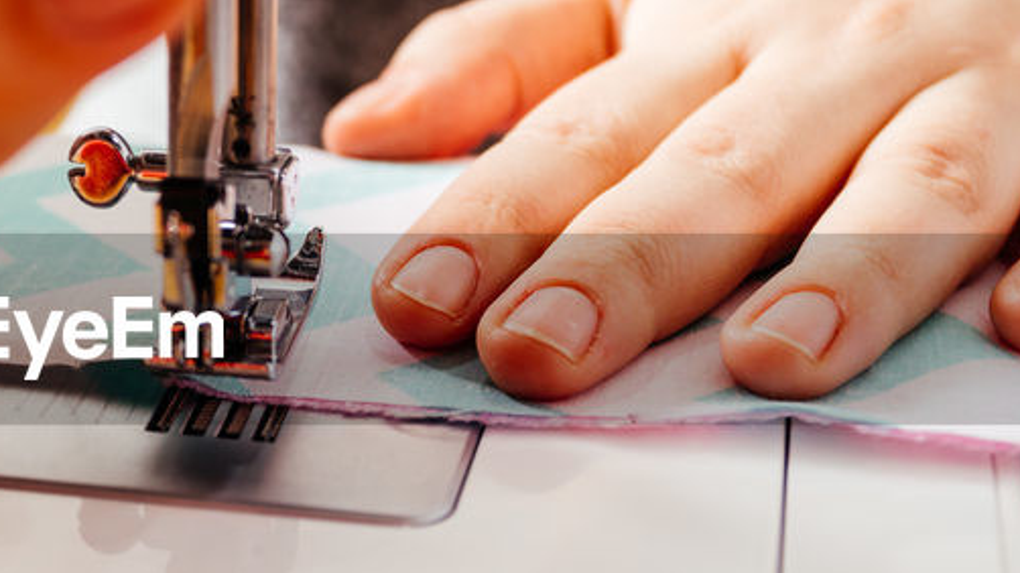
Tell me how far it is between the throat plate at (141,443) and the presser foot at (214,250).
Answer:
Roughly 29 mm in a straight line.
